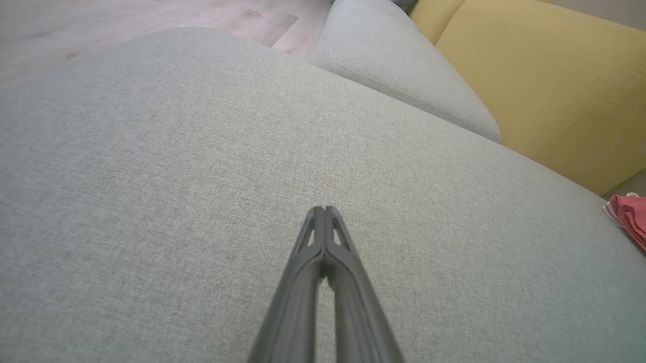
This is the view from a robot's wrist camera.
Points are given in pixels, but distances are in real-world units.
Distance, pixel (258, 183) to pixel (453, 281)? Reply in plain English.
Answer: The vector from pixel (258, 183) to pixel (453, 281) has a length of 6.7 inches.
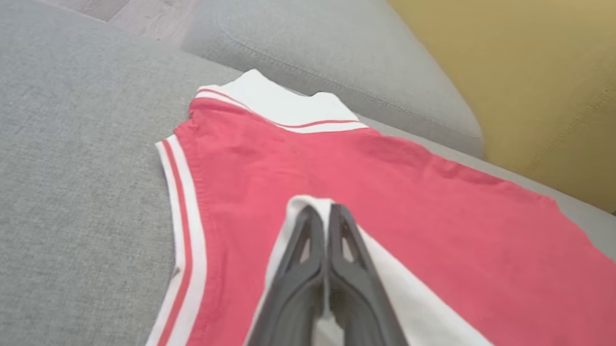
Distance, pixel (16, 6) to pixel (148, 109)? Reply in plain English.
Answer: The vector from pixel (16, 6) to pixel (148, 109) has a length of 6.8 inches.
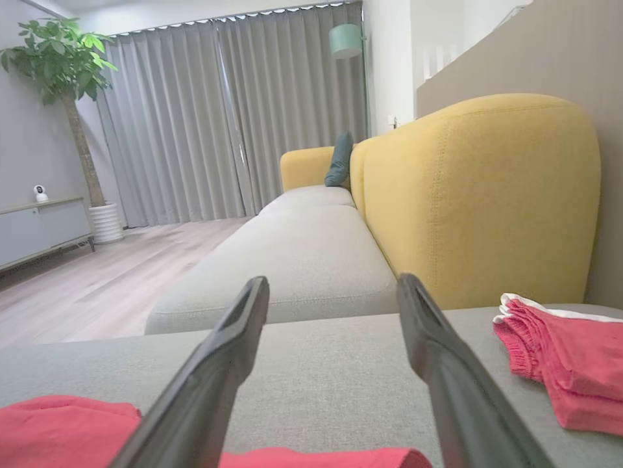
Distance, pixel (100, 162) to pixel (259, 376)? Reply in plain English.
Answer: The vector from pixel (100, 162) to pixel (259, 376) has a length of 164.1 inches.
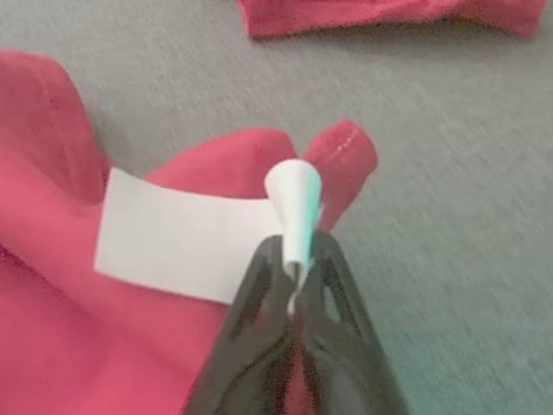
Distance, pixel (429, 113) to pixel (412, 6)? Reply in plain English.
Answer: The vector from pixel (429, 113) to pixel (412, 6) has a length of 1.9 inches.
